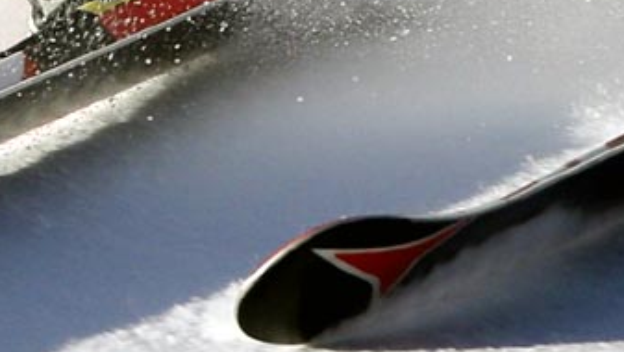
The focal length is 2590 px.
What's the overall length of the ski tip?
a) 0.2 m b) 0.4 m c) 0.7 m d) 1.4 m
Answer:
a
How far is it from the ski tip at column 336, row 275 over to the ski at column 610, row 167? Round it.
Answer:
0.3 m
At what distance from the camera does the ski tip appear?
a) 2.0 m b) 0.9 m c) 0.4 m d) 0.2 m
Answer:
a
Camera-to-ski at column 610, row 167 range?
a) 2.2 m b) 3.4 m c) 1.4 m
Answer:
a
